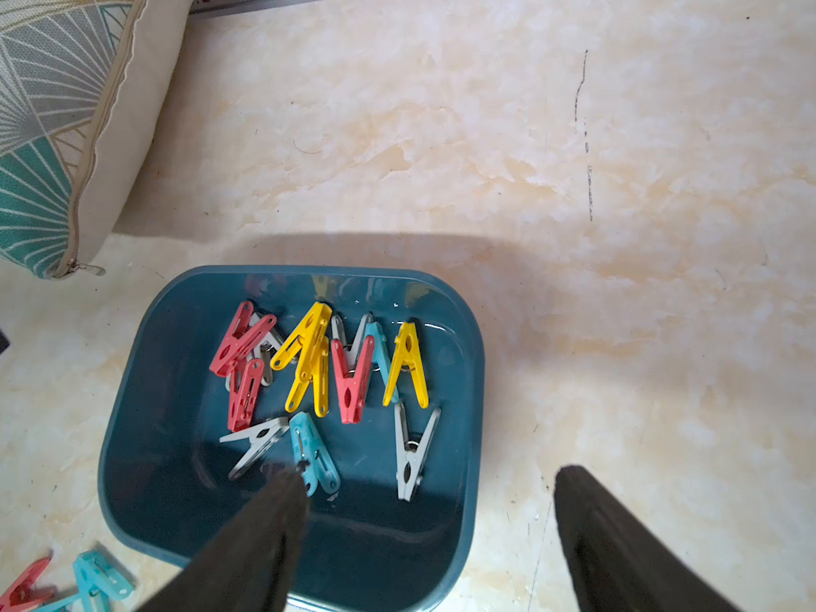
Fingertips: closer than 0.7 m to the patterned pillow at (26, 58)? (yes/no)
Yes.

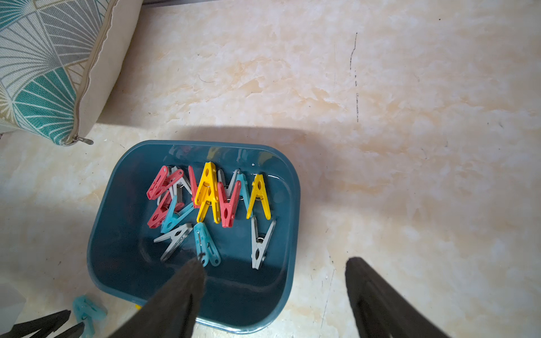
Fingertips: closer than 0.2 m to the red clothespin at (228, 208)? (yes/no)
Yes.

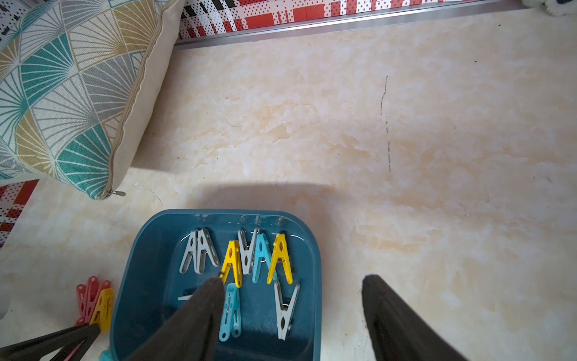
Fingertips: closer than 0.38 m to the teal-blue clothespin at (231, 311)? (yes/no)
Yes.

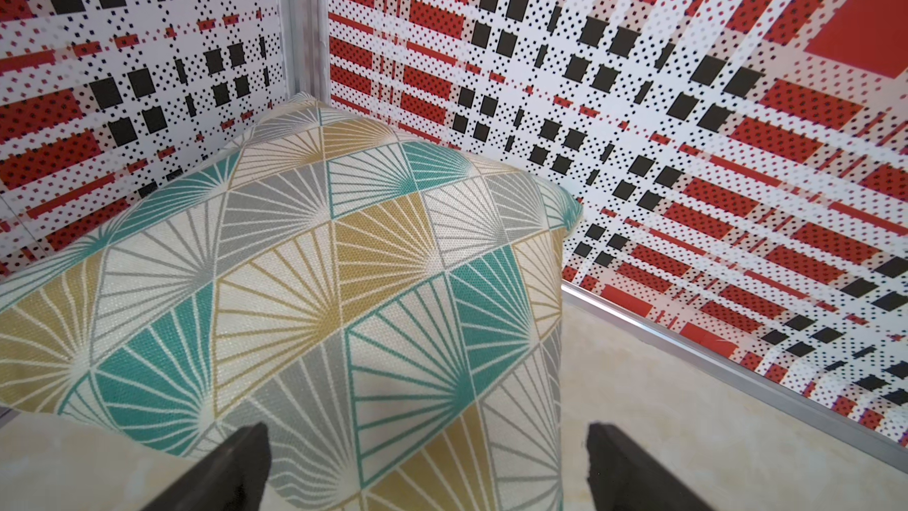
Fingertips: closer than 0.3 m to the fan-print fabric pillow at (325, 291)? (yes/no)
Yes.

